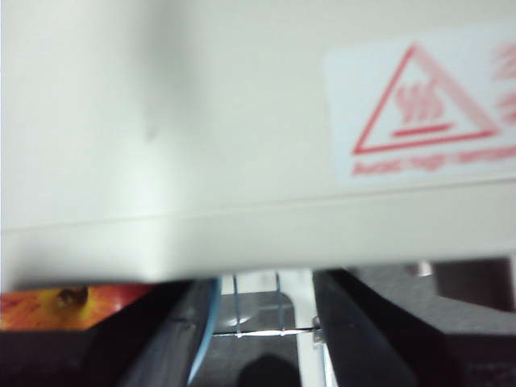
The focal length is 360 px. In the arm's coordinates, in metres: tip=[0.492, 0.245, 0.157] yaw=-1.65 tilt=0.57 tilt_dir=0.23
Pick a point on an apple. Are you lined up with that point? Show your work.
Apple: at (48, 306)
Where the gripper would land: (264, 262)
Offset right in the picture ≈ -0.078 m
Offset up in the picture ≈ -0.016 m
Picture right, in the arm's axes = (cos(yaw), sin(yaw)) = (cos(-1.65), sin(-1.65)) = (-0.079, -0.997)
Picture up, in the arm's axes = (-sin(yaw), cos(yaw)) = (0.997, -0.079)
Move = offset right × picture right + offset up × picture up = -0.078 × (-0.079, -0.997) + (-0.016) × (0.997, -0.079) = (-0.010, 0.079) m
Target = tip + move = (0.492, 0.245) + (-0.010, 0.079) = (0.482, 0.324) m
Distance to move = √((-0.010)² + 0.079²) = 0.080 m
Lined up (within 0.02 m)? 0.080 ≥ 0.02, so no
